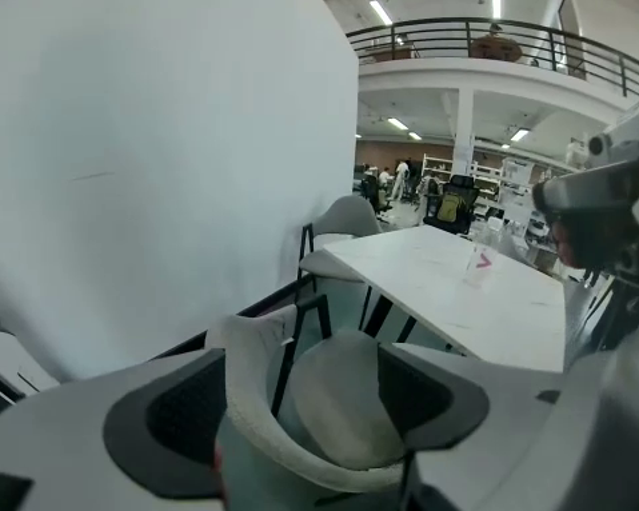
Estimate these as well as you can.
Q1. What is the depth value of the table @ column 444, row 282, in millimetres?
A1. 506

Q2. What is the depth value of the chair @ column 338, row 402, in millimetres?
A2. 512

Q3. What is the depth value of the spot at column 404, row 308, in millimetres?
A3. 419

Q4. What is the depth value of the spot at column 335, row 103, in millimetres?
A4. 1356

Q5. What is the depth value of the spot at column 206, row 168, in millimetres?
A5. 785

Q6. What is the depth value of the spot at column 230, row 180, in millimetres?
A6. 906

